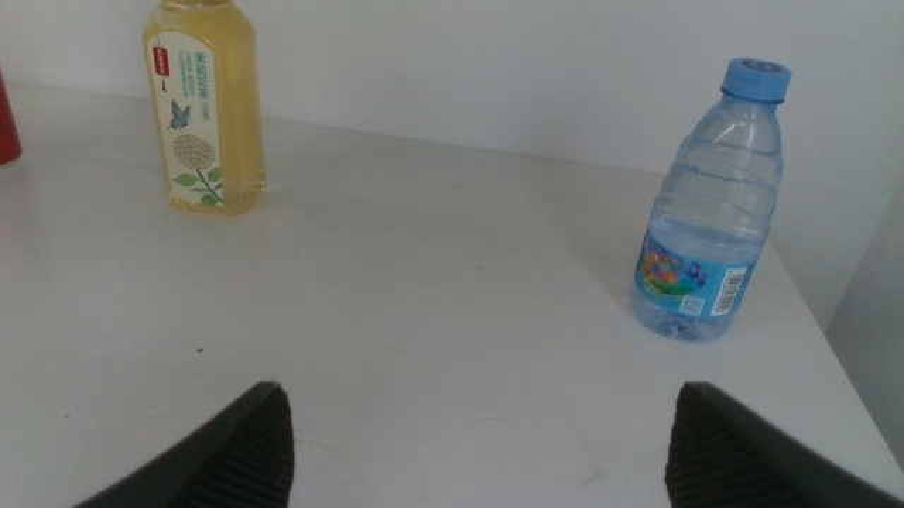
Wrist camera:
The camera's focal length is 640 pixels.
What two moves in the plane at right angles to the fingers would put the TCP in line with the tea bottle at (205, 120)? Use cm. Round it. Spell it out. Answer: Seventeen centimetres to the left; one centimetre up
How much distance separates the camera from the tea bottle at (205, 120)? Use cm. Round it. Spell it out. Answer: Forty-two centimetres
